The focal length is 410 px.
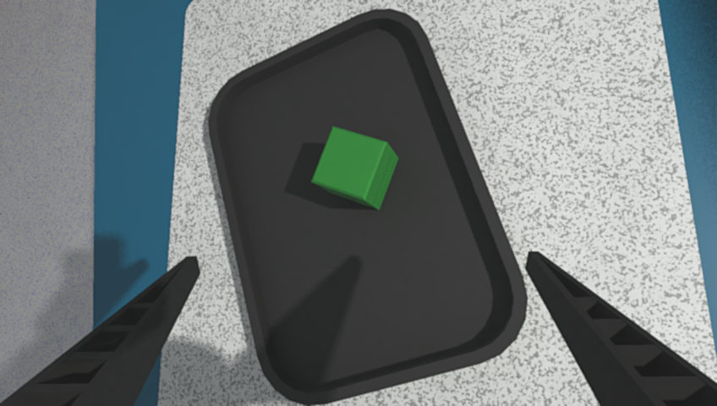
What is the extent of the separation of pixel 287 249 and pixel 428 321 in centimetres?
8.6

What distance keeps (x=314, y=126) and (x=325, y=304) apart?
0.334ft

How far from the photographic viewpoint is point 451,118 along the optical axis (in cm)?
20.9

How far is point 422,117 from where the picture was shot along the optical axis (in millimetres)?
224

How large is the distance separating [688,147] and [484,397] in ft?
0.488

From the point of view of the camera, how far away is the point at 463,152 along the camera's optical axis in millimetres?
205

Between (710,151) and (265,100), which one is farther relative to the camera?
(265,100)

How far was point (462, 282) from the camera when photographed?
8.01 inches

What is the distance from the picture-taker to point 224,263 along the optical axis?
0.248 m

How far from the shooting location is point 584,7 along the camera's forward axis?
0.696 feet

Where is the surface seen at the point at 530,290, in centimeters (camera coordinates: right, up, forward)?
(8.2, -4.2, 19.7)

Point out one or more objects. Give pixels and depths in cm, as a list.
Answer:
- block [355,167]: 19.8 cm
- tray [346,258]: 22.3 cm

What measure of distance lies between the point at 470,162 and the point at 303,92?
0.110m

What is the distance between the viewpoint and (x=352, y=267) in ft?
0.725

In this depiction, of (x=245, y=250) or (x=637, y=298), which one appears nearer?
(x=637, y=298)

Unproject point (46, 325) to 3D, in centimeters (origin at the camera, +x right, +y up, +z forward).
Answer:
(-82.4, -32.2, 109.2)

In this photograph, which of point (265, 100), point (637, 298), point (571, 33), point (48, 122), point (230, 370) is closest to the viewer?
point (637, 298)

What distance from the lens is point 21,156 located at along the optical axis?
1.232 metres
